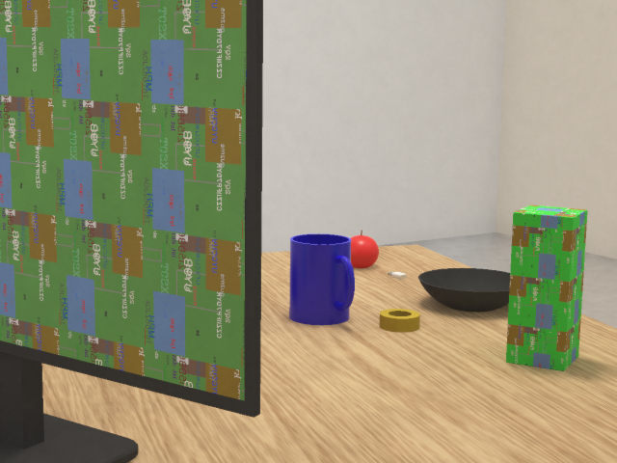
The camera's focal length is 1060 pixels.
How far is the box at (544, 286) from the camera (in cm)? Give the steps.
True size: about 19.3 cm
Opposite edges: (540, 366), (550, 206)
Size in the image = sqrt((550 - 540)^2 + (366 - 206)^2) = 160 px
Depth = focal length * true size / size in the image = 1060 * 19.3 / 160 = 127.9 cm
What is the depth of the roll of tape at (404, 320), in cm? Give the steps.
True size: about 5.3 cm
Opposite edges: (380, 320), (419, 320)
Size in the image = 419 - 380 = 39 px
Depth = focal length * true size / size in the image = 1060 * 5.3 / 39 = 144.1 cm
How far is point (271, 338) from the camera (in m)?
1.39
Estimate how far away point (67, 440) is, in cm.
99.1
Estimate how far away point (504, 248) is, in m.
5.30
